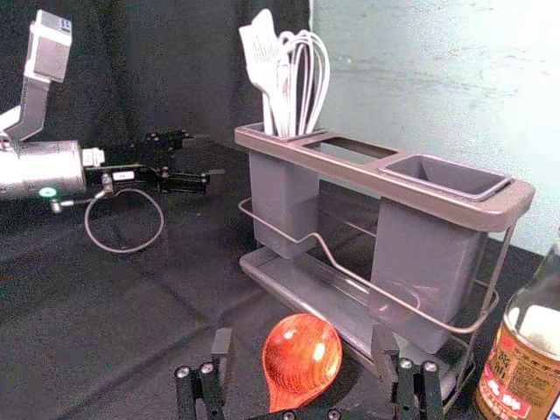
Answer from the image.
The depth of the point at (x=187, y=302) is 35 cm.
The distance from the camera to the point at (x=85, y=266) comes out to 40 cm.
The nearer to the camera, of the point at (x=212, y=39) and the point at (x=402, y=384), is the point at (x=402, y=384).
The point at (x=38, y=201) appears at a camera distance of 56 cm.
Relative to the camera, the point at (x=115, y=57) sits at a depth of 71 cm.
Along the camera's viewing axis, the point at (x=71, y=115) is 70 cm out.
